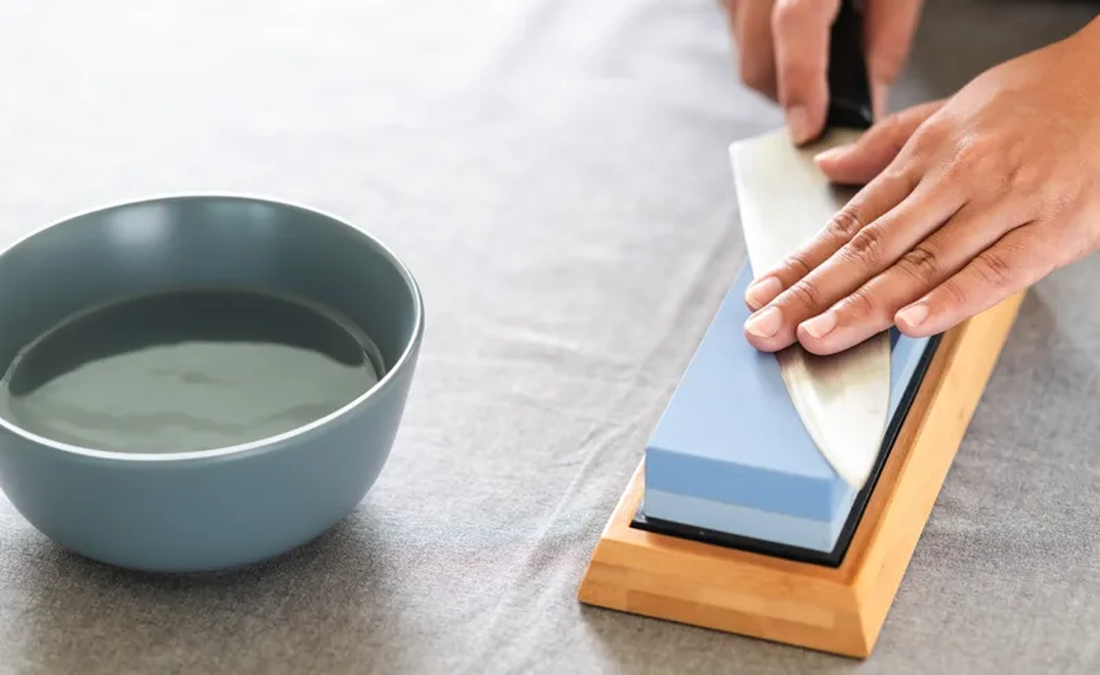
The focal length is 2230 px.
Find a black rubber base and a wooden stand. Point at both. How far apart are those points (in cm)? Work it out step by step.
Black rubber base: at (853, 514), depth ≈ 76.6 cm
Wooden stand: at (810, 586), depth ≈ 74.4 cm
Difference across the image ≈ 2.8 cm
Depth difference = 76.6 − 74.4 = 2.2 cm
Straight-line distance = √(difference across the image² + depth difference²) = √(2.8² + 2.2²) = 3.6 cm
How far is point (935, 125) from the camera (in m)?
0.864
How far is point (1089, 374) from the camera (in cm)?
88.9
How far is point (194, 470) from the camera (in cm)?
70.5
